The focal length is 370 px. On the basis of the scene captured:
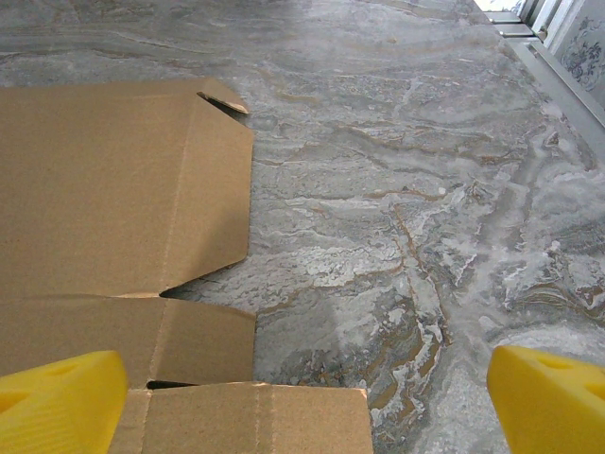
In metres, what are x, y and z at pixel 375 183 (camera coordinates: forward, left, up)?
(0.217, -0.042, 0.025)

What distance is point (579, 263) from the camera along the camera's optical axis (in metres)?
0.184

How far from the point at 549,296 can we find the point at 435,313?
0.057 meters

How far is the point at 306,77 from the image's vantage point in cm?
28.6

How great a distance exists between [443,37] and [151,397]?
0.353 m

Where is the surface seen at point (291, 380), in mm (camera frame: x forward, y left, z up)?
(149, 5, -62)

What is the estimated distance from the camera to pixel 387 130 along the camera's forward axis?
0.247 meters

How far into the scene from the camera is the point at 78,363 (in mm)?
83

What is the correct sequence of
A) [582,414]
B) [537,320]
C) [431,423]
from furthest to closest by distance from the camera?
1. [537,320]
2. [431,423]
3. [582,414]

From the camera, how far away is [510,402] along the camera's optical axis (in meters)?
0.086

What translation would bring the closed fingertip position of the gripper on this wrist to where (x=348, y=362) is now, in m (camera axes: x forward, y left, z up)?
(0.060, -0.018, -0.021)

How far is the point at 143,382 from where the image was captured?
0.440ft

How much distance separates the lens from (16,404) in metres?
0.070

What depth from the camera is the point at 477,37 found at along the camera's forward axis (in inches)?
12.94

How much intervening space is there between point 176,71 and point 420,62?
0.197 meters

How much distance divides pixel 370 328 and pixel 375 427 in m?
0.039

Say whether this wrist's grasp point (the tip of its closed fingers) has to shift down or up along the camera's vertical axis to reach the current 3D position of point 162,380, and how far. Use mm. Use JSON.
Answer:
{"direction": "down", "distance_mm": 21}

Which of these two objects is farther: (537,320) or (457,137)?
(457,137)

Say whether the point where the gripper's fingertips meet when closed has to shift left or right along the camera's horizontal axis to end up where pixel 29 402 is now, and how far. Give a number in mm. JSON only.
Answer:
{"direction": "left", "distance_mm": 52}

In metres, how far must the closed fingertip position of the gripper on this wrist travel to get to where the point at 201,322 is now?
0.073

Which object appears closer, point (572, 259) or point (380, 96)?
point (572, 259)

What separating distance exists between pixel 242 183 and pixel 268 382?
109mm

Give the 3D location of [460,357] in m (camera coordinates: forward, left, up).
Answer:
(0.155, -0.066, -0.055)

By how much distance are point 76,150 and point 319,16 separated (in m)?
0.254

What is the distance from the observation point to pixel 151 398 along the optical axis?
0.128 m

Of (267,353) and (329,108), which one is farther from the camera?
(329,108)

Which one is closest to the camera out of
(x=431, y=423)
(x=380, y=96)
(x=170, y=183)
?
(x=431, y=423)
